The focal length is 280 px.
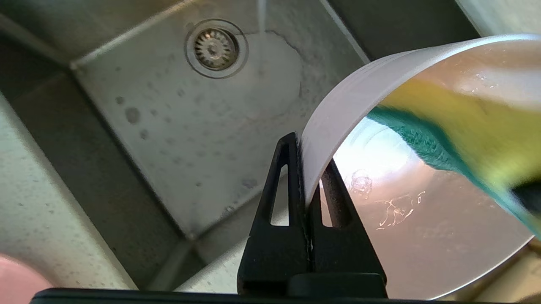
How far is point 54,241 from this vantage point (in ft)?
0.836

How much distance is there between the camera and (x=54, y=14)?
0.390 m

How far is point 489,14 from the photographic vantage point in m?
0.344

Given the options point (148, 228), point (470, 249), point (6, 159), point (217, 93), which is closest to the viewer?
point (470, 249)

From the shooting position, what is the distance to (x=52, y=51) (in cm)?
43.1

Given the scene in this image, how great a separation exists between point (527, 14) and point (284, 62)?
1.149 ft

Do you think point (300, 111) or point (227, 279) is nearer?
point (227, 279)

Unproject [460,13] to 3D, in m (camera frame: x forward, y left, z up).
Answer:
(0.361, -0.250, 0.188)

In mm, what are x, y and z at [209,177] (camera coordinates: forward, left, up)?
(494, 111, -39)

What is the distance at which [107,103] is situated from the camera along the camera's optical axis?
48.0 cm

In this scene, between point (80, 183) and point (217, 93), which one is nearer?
point (80, 183)

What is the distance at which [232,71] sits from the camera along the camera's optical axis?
1.696ft

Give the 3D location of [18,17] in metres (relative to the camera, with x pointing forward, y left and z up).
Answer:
(0.366, 0.338, 0.185)

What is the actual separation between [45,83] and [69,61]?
0.379 ft

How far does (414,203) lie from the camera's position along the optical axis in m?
0.186

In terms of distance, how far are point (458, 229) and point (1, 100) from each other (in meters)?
0.410

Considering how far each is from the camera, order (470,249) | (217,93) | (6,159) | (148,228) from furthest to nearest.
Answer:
(217,93)
(148,228)
(6,159)
(470,249)

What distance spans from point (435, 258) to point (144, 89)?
0.496m

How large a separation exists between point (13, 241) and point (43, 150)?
0.288 feet

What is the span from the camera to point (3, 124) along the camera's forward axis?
260 millimetres

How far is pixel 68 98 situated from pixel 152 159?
6.04 inches

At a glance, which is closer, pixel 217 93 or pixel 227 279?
pixel 227 279

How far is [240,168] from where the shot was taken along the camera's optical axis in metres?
0.502
